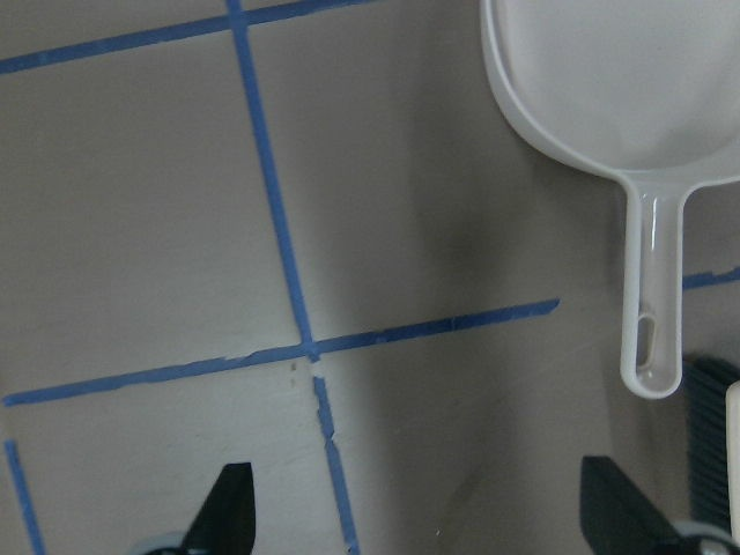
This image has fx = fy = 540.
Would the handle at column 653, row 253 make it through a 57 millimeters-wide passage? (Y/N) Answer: Y
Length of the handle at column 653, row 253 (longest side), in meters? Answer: About 0.131 meters
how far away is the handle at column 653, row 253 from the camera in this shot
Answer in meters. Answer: About 0.319 meters
